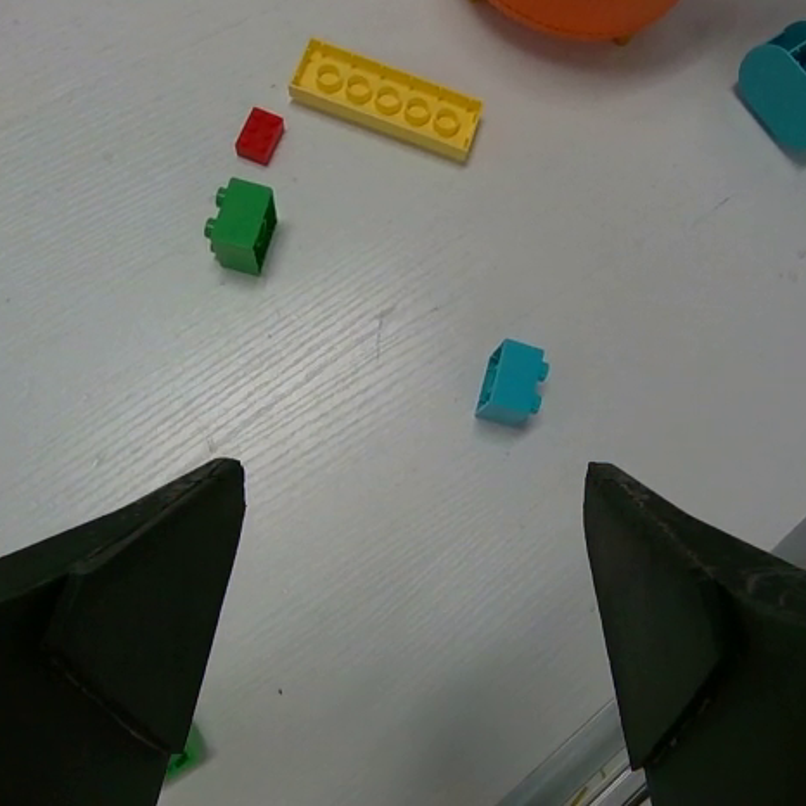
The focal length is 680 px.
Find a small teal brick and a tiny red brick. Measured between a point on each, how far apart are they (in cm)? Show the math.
Small teal brick: pixel (514, 369), depth: about 30.4 cm
Tiny red brick: pixel (258, 140), depth: about 33.4 cm
Offset in the image plane: about 16.7 cm
Depth offset = 33.4 - 30.4 = 3.0 cm
Straight-line distance = sqrt(offset in the image plane^2 + depth offset^2) = sqrt(16.7^2 + 3.0^2) = 17.0 cm
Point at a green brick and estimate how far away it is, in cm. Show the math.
Position in the image: (243, 230)
Edge pixels: (227, 267), (254, 183)
Span in the image = sqrt((254 - 227)^2 + (267 - 183)^2) = 88 px
Actual span: about 4.1 cm
Depth = focal length * actual span / span in the image = 680 * 4.1 / 88 = 31.7 cm
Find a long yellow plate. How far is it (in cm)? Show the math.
Position in the image: (341, 83)
Edge pixels: (298, 67), (474, 133)
Span in the image = sqrt((474 - 298)^2 + (133 - 67)^2) = 188 px
Actual span: about 9.6 cm
Depth = focal length * actual span / span in the image = 680 * 9.6 / 188 = 34.7 cm
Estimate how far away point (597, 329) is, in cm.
34.8
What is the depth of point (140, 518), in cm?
10.5
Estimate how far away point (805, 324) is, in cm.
36.7
